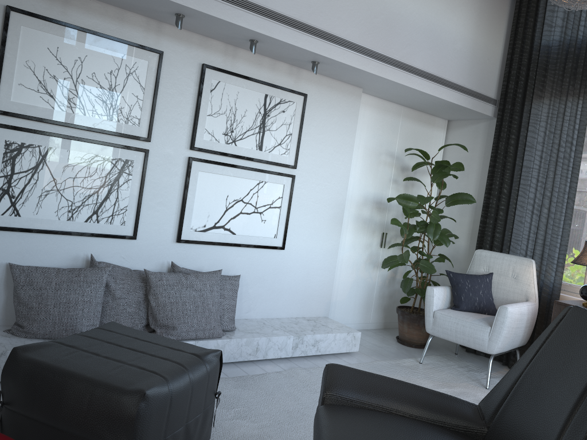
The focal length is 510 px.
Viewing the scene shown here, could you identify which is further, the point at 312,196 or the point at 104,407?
the point at 312,196

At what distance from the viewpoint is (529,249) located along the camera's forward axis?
366cm

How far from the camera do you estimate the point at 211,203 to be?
316cm

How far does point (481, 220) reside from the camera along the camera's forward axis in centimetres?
406

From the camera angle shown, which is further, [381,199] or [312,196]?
[381,199]

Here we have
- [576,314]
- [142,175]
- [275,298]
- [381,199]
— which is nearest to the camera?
[576,314]

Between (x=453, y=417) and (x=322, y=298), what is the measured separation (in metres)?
2.16

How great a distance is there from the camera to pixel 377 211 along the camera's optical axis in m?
4.17

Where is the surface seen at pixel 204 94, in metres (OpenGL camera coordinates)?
(-0.54, 0.64, -3.07)

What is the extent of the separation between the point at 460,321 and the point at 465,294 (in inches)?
9.7

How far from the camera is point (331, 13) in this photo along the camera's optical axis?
122 inches

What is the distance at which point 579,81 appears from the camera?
11.7ft

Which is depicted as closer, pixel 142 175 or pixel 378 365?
pixel 142 175

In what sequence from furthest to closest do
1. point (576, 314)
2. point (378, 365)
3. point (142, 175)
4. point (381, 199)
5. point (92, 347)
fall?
1. point (381, 199)
2. point (378, 365)
3. point (142, 175)
4. point (92, 347)
5. point (576, 314)

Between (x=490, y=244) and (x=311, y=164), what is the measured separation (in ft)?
5.16

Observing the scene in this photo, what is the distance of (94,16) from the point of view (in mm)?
2684

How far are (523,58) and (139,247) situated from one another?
3.14m

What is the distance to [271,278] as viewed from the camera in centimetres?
350

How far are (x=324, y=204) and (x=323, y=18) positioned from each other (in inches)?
51.2

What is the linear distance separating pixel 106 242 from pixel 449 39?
2769 millimetres

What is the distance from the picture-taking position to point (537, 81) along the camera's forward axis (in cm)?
380

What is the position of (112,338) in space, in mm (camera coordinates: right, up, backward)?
(-698, -534, -1954)

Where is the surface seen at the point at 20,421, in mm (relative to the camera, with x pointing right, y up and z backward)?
(-888, -723, -1655)
